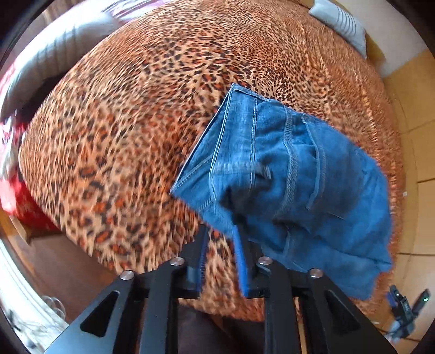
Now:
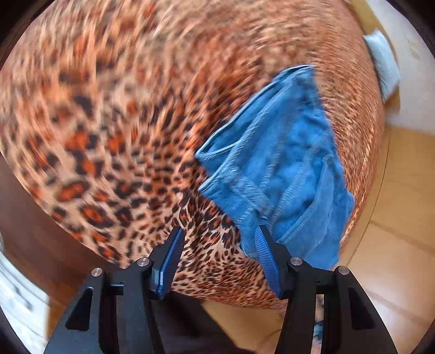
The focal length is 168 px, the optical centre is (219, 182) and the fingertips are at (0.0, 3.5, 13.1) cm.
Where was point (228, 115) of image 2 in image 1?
[182, 161]
